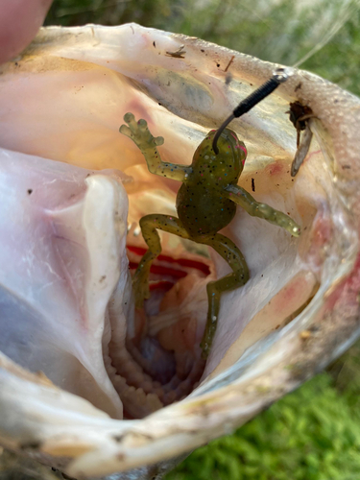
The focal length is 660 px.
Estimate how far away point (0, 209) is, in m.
0.18
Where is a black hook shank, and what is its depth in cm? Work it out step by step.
Pixel: (252, 101)
Edge pixels: (212, 141), (284, 69)
Size in pixels = √((284 − 212)² + (141 − 69)²) = 102 px
Actual size ≈ 2.4 cm
Depth = focal length × actual size ÷ size in pixels = 660 × 2.4 ÷ 102 = 15.5 cm
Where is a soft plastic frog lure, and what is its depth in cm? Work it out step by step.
Pixel: (201, 209)
Edge pixels: (197, 148), (206, 355)
Size in pixels = √((206 − 197)² + (355 − 148)²) = 207 px
Actual size ≈ 5.5 cm
Depth = focal length × actual size ÷ size in pixels = 660 × 5.5 ÷ 207 = 17.5 cm
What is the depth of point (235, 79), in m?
0.18
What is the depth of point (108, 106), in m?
0.20
